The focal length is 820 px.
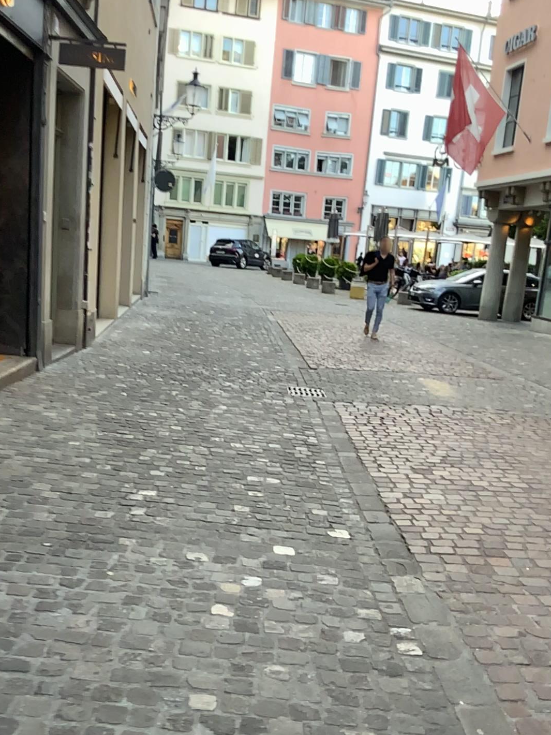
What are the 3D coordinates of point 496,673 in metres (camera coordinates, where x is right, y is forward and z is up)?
(0.74, 2.71, -1.03)

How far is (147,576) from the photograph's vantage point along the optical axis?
10.5 feet

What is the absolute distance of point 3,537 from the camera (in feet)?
11.2

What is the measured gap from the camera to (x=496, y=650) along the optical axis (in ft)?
9.43

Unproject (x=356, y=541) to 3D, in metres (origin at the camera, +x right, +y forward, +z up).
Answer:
(0.39, 3.86, -0.83)

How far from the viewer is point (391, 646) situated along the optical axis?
2.84 metres

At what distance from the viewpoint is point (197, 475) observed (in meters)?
4.65

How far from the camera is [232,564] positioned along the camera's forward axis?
11.2ft

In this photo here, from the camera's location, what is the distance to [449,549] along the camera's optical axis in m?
3.84

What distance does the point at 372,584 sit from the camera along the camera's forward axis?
11.1ft

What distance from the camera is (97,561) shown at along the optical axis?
10.8ft
